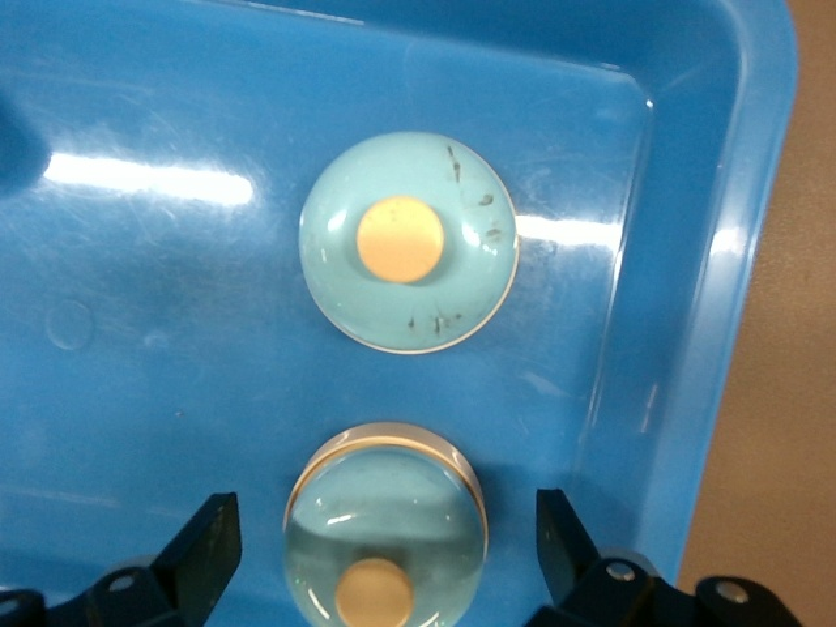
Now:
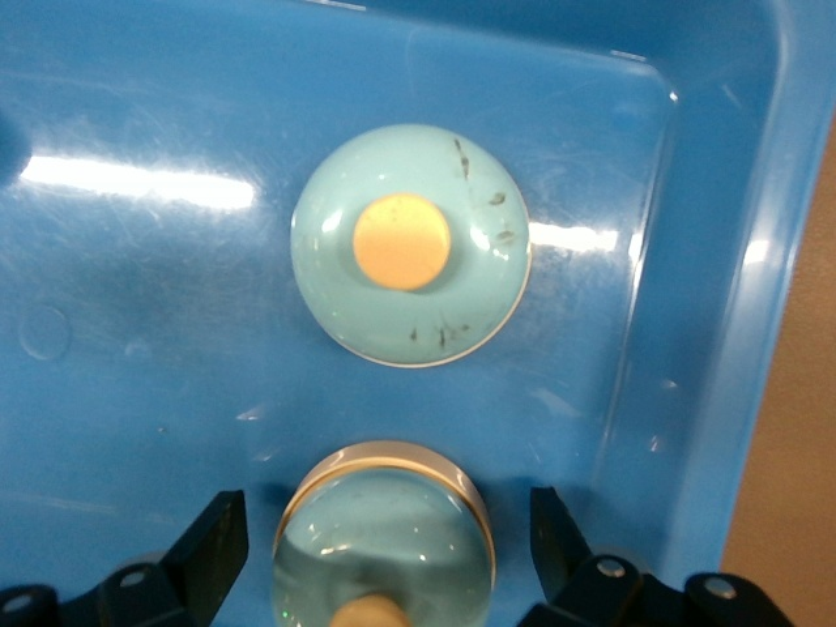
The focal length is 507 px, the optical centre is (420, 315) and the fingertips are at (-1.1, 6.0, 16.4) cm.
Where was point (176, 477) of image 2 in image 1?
[193, 458]
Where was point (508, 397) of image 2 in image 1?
[499, 381]
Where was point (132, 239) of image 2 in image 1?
[150, 237]
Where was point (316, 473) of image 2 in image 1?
[323, 452]
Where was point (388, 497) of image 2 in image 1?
[389, 472]
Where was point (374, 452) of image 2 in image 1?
[376, 432]
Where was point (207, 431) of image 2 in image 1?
[221, 415]
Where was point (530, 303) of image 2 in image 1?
[519, 294]
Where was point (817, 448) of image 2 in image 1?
[782, 426]
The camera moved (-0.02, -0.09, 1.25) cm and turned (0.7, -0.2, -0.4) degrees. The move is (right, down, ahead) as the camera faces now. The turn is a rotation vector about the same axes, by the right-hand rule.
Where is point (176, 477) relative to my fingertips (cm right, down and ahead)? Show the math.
In image 1: (193, 458)
Lens distortion: small
With the camera's turn undone = (193, 458) rotated by (-0.7, 0.2, 0.4) degrees = (193, 463)
Shift in x = 193 − 176 = 17 px
Pixels from centre = 193 − 420 = -227 px
Depth = (focal length × move right − pixels from centre × move ahead) ÷ shift = (507 × (-0.02) − (-227) × 1.25) ÷ 17 = (-10.14 − (-283.75)) ÷ 17 = 273.61 ÷ 17 = 16.1 cm
Right of the camera = (x − centre x) × depth ÷ focal length = (176 − 420) × 16.1 ÷ 507 = -7.7 cm
Down from the camera = (y − centre y) × depth ÷ focal length = (477 − 315) × 16.1 ÷ 507 = 5.1 cm
Offset = (right, down, depth) − fingertips = (-7.7, 5.1, 16.1) − (-1.1, 6.0, 16.4) = (-6.6, -0.9, -0.3) cm
Would closing now pinch that exact spot? no
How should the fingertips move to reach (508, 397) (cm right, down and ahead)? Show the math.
In image 1: (499, 381)
Lens distortion: small
With the camera's turn undone = (499, 381) rotated by (-0.7, 0.2, 0.4) degrees = (500, 388)
Shift in y = 388 − 397 = -9 px, too small to triangulate
Estimated depth ≈ 14.9 cm
Right of the camera = (x − centre x) × depth ÷ focal length = (508 − 420) × 14.9 ÷ 507 = 2.6 cm
Down from the camera = (y − centre y) × depth ÷ focal length = (397 − 315) × 14.9 ÷ 507 = 2.4 cm
Offset = (right, down, depth) − fingertips = (2.6, 2.4, 14.9) − (-1.1, 6.0, 16.4) = (3.7, -3.6, -1.5) cm
Would closing now pinch that exact spot? no
